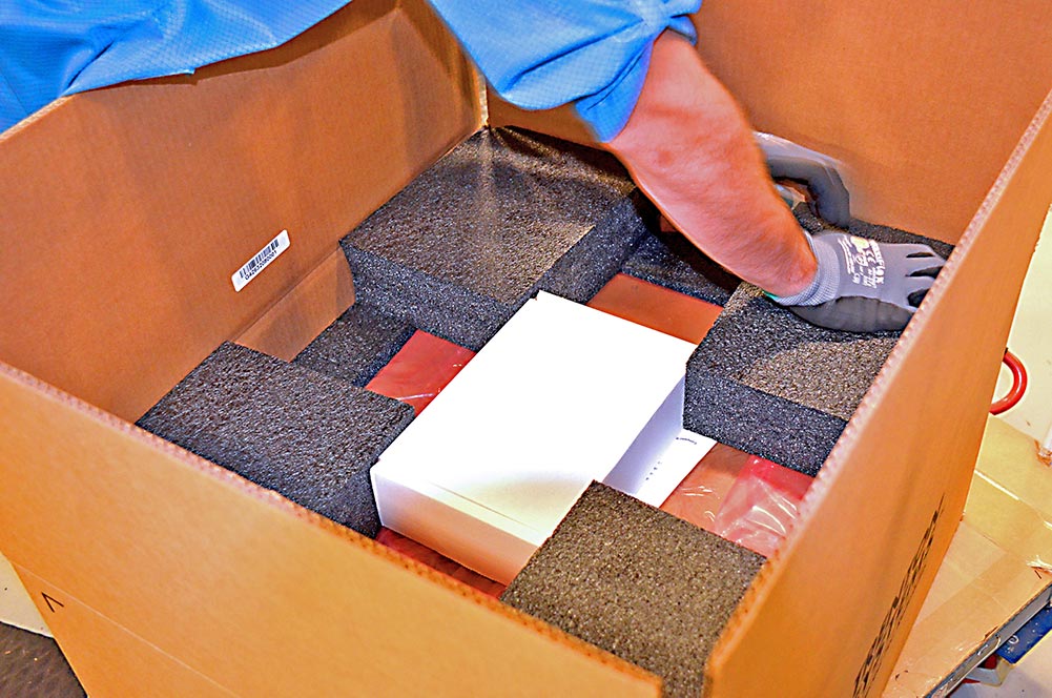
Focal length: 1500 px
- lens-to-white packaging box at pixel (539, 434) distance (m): 1.44
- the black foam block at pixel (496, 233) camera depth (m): 1.66
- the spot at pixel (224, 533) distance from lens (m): 1.03
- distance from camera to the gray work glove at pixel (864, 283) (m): 1.50
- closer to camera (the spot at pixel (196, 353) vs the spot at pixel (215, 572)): spot at pixel (215, 572)
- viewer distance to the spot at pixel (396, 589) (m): 0.96
